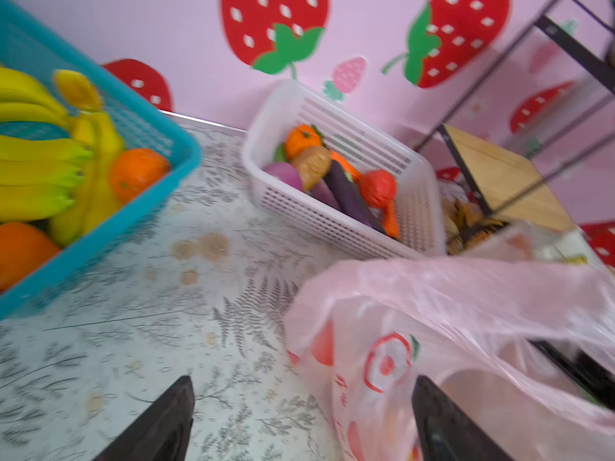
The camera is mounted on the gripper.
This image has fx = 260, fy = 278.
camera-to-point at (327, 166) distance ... 46.7 cm
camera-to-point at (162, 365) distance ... 27.8 cm
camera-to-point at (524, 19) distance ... 49.3 cm
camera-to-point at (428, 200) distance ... 50.1 cm
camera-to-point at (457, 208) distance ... 67.3 cm
